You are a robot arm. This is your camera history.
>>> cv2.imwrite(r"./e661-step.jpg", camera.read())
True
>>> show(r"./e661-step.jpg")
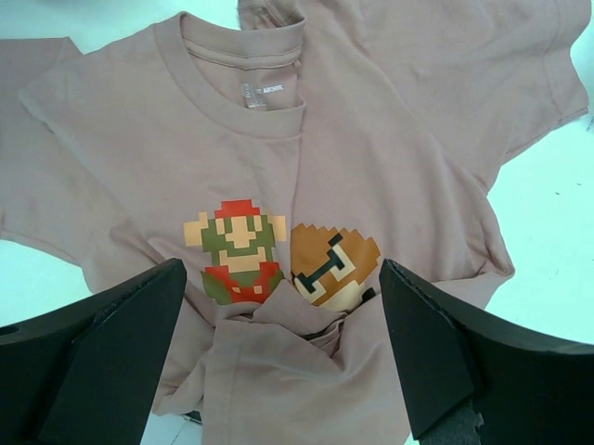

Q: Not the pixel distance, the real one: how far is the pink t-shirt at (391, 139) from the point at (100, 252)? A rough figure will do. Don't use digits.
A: two hundred sixty-seven millimetres
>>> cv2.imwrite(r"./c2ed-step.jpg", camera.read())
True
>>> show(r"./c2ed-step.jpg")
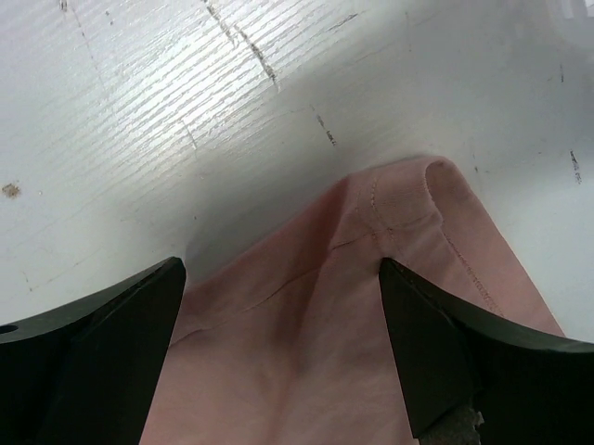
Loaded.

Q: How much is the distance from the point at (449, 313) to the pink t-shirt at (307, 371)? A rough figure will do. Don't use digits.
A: one hundred five millimetres
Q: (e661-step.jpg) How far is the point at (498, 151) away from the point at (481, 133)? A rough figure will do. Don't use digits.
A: twenty-two millimetres
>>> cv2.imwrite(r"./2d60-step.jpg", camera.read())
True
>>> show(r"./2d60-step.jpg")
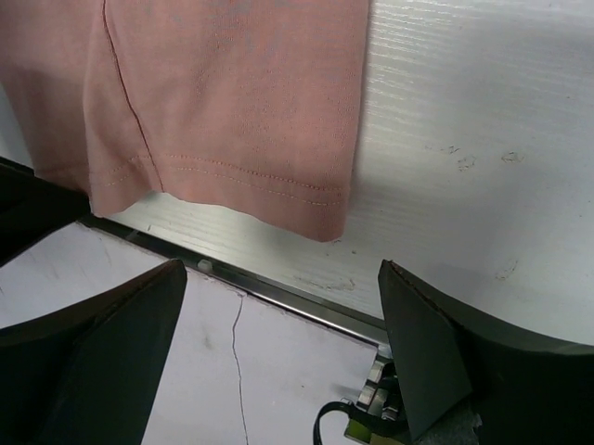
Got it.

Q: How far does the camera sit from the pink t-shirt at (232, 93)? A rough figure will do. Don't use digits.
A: one hundred fifty-nine millimetres
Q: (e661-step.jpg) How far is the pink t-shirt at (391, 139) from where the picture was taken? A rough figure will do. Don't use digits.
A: three hundred nineteen millimetres
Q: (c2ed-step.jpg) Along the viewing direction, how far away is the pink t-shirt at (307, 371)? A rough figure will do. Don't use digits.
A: one hundred seventy-seven millimetres
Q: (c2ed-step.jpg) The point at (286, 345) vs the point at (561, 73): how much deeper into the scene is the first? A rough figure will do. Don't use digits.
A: thirty-six millimetres
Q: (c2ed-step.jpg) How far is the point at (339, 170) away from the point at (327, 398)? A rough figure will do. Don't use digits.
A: one hundred sixteen millimetres
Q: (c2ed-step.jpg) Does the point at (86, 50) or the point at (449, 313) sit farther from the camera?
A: the point at (86, 50)
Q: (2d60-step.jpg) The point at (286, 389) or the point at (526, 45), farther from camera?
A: the point at (286, 389)
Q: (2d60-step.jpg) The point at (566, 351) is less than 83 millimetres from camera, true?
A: yes
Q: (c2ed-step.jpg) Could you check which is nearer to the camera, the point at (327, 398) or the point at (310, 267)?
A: the point at (310, 267)
